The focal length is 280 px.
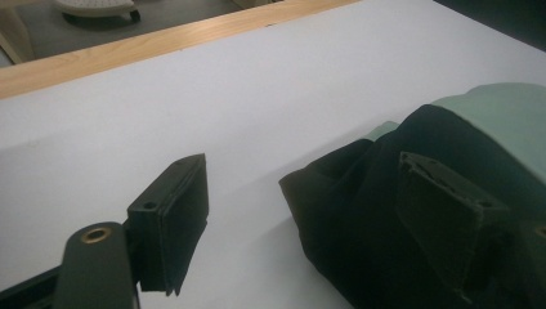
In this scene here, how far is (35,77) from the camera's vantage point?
1.017ft

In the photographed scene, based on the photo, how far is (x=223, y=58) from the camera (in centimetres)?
31.4

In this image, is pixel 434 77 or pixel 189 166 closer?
pixel 189 166

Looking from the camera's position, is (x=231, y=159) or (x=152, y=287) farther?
(x=231, y=159)

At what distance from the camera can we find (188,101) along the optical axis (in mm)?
266

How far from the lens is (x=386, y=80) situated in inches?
11.85

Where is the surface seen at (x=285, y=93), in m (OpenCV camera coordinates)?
(0.011, -0.061, 0.280)

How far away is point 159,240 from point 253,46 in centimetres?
30.3

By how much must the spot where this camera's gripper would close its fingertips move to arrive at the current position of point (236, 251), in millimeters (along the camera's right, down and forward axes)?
(-34, 55, 65)

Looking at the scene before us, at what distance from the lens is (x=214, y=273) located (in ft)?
0.556

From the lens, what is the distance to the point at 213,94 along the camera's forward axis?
27.4cm

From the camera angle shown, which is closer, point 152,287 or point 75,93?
point 152,287

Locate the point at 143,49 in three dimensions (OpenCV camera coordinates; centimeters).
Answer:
(-16.6, -13.4, 35.5)

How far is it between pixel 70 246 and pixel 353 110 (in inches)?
9.81

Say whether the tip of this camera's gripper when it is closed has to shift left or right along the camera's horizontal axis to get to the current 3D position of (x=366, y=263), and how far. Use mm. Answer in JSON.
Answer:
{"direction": "right", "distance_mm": 45}

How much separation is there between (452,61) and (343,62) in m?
0.136

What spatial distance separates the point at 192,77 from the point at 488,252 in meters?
0.281

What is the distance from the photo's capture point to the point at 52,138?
0.231m

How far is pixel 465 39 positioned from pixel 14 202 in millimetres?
503

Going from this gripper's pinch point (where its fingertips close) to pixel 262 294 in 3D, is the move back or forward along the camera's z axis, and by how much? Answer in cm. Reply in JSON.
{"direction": "forward", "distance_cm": 5.0}

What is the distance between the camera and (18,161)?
215mm

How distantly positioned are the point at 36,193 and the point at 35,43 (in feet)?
5.477

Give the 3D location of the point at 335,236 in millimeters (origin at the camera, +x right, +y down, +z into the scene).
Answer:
(39, 51, 175)

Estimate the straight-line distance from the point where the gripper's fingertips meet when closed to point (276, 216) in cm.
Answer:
9.0

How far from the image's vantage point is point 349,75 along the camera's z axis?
0.304m

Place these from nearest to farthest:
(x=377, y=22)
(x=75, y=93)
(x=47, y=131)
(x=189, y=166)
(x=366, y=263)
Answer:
(x=189, y=166) → (x=366, y=263) → (x=47, y=131) → (x=75, y=93) → (x=377, y=22)

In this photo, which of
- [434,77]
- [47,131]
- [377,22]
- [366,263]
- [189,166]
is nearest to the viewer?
[189,166]
